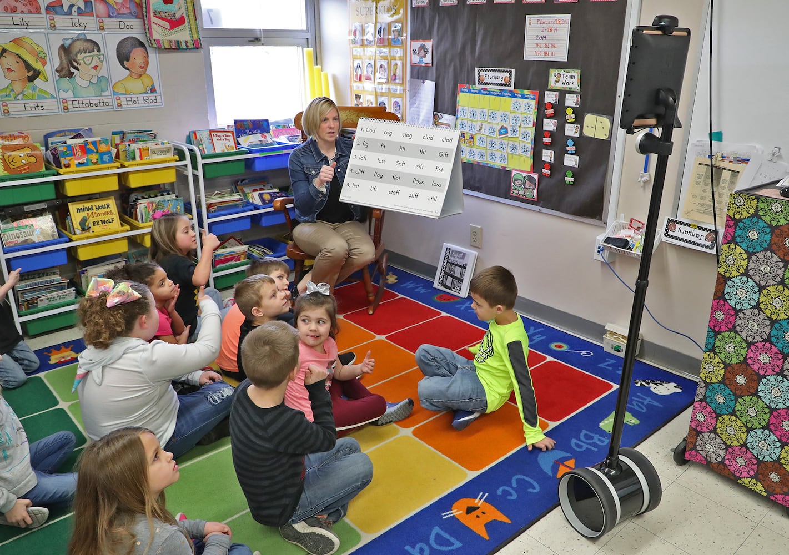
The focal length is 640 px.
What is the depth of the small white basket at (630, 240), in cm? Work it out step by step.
Opposite edges: (605, 231), (658, 244)
Actual size: about 27.6 cm
Apparent size = sqrt((658 - 605)^2 + (244 - 231)^2) = 55 px
Distance from the camera = focal length * actual size / apparent size = 640 * 27.6 / 55 = 321.2 cm
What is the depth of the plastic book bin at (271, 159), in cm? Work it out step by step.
Opposite edges: (249, 151), (298, 146)
Actual size: about 31.9 cm
Apparent size = sqrt((298 - 249)^2 + (151 - 146)^2) = 49 px
Distance from the camera = focal length * actual size / apparent size = 640 * 31.9 / 49 = 416.7 cm
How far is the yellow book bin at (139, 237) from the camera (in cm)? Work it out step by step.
Opposite edges: (119, 215), (151, 224)
Actual size: about 19.5 cm
Apparent size = sqrt((151 - 119)^2 + (224 - 215)^2) = 33 px
Distance from the camera = focal length * actual size / apparent size = 640 * 19.5 / 33 = 378.2 cm
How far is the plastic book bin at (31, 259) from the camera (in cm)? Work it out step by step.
Opposite edges: (6, 259), (67, 241)
Actual size: about 33.6 cm
Apparent size = sqrt((67 - 6)^2 + (259 - 241)^2) = 64 px
Distance from the camera = focal length * actual size / apparent size = 640 * 33.6 / 64 = 336.0 cm
